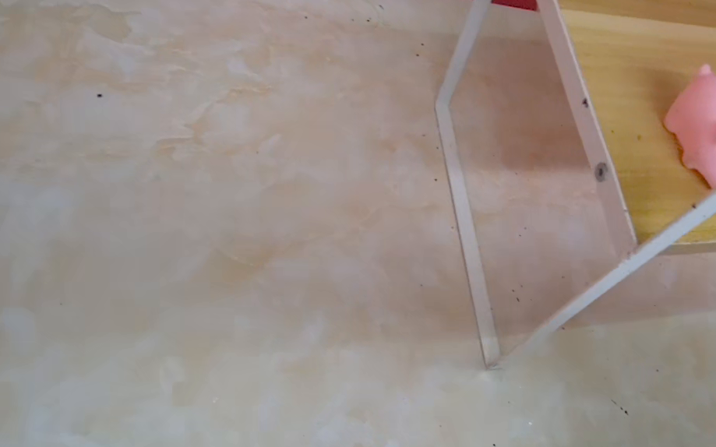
The estimated depth of the spot at [147, 399] from the camera is 12 inches.
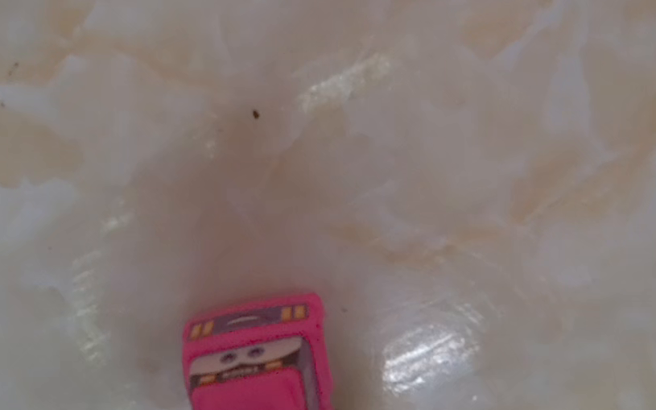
The estimated depth of the spot at [386, 122] from the camera is 5 inches.
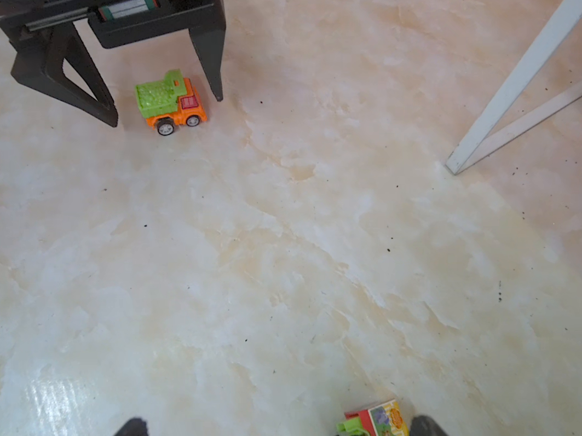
The estimated depth of the spot at [316, 17] from the camera is 15 inches.
